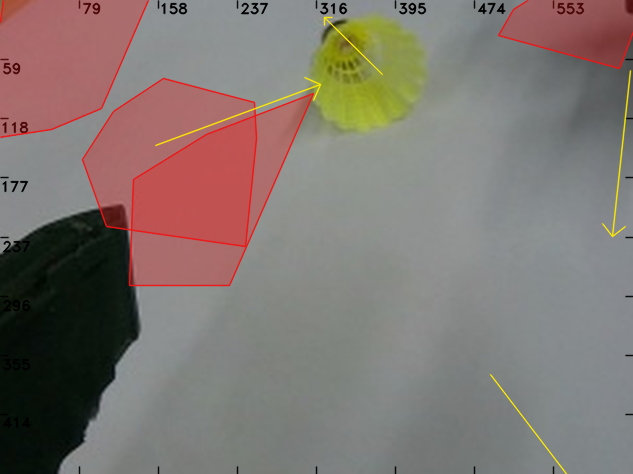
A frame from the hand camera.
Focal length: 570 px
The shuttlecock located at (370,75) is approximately 65 millimeters in width.
